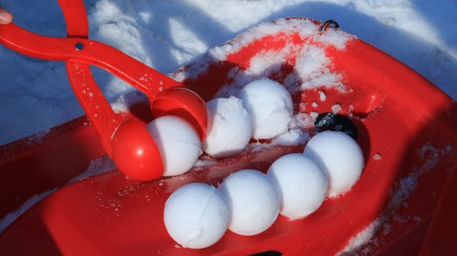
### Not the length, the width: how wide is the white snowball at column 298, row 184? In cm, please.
7 centimetres

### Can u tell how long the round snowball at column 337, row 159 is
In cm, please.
7 centimetres

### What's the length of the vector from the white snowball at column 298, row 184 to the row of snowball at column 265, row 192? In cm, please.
4 centimetres

